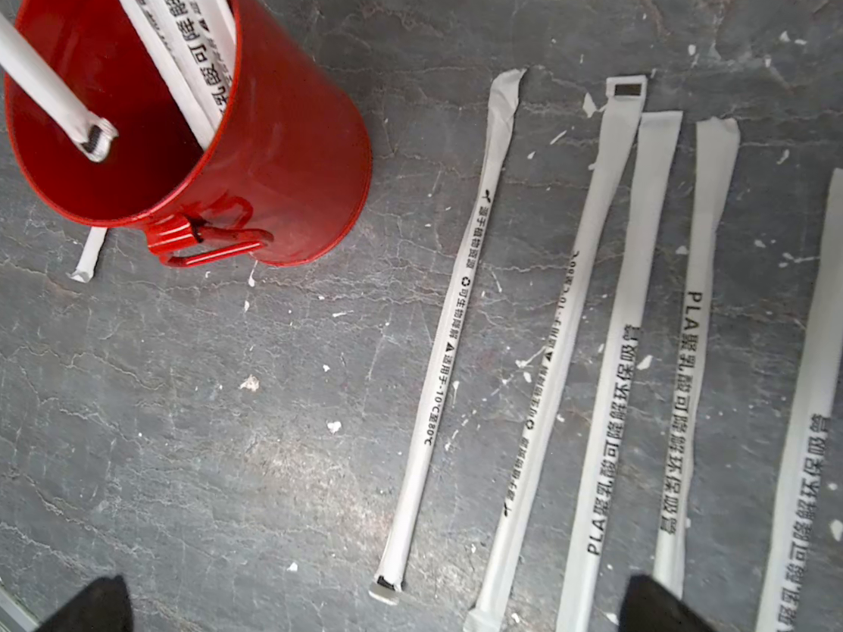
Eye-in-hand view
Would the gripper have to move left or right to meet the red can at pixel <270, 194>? Left
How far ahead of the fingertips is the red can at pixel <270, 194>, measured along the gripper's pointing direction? Approx. 11.6cm
